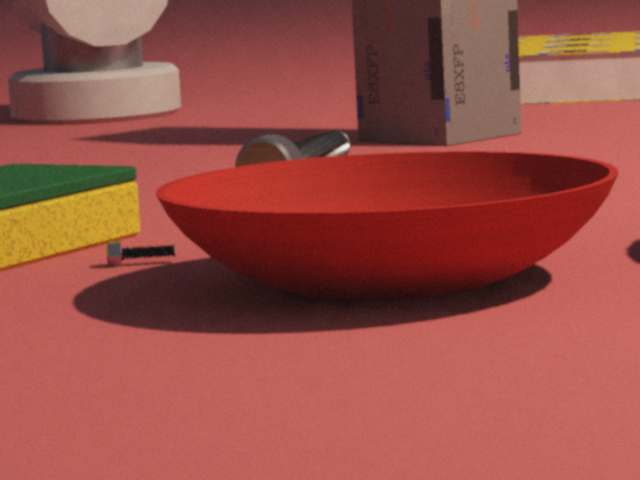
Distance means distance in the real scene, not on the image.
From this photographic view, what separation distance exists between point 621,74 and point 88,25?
0.372 meters

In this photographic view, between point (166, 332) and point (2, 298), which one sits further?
point (2, 298)

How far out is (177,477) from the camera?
48.0 cm

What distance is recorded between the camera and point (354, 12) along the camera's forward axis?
119.3 cm

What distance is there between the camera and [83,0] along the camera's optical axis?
140.5cm

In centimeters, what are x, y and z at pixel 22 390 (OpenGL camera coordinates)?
(-8.6, -4.4, -58.2)

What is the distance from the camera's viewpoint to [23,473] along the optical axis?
491 millimetres

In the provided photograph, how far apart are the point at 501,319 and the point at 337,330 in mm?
53

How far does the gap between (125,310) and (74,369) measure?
3.67 inches

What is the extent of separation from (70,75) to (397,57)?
323 millimetres

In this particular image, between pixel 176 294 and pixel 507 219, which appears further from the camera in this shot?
pixel 176 294

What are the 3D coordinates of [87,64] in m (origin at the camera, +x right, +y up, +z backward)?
(-0.166, 0.125, -1.430)

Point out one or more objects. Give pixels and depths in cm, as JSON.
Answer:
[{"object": "bolt", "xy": [120, 254], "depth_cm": 79.0}]

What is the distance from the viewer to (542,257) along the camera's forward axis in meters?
0.696

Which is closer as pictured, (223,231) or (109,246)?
(223,231)

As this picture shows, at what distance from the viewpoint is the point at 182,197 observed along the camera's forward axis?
743mm

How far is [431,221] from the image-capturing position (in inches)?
25.38

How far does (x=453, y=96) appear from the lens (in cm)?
115.7
